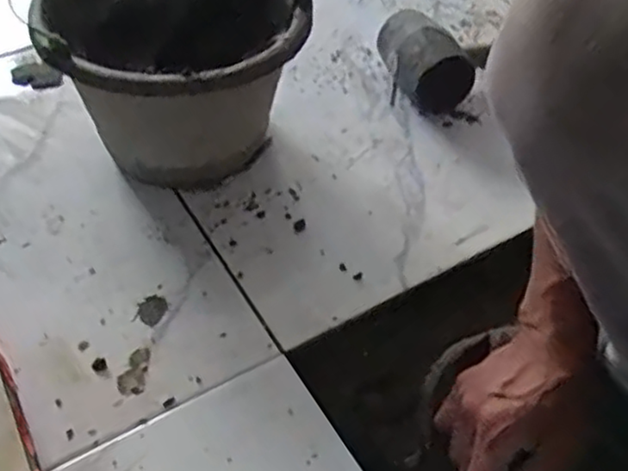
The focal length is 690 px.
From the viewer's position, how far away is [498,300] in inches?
22.62

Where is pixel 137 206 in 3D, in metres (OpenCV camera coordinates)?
(-0.163, -0.027, 0.621)

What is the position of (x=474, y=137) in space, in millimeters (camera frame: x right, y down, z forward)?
(161, -100, 704)

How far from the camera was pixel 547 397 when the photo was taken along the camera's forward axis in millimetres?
434

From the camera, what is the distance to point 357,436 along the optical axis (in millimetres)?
518

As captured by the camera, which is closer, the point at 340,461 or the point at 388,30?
the point at 340,461

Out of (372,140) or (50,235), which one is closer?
(50,235)

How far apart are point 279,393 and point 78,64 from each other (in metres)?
0.287

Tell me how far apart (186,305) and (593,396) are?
0.301 m

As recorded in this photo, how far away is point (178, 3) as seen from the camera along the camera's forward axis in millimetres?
615

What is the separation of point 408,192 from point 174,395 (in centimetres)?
28.8

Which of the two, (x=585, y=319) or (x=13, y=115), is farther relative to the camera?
(x=13, y=115)

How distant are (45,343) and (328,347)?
0.221m

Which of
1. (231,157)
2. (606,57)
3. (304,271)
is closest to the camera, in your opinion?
(606,57)

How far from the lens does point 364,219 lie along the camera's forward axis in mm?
622

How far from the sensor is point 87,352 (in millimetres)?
520

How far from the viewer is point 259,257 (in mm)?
590

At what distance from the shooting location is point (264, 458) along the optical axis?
0.474m

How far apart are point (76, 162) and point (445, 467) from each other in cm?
42.6

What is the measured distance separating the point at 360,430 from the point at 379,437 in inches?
0.59

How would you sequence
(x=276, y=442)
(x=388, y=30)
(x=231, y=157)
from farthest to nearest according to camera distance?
(x=388, y=30), (x=231, y=157), (x=276, y=442)

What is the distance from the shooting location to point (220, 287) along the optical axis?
22.35 inches

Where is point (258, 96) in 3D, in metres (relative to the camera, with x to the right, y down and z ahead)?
(-0.052, -0.130, 0.631)
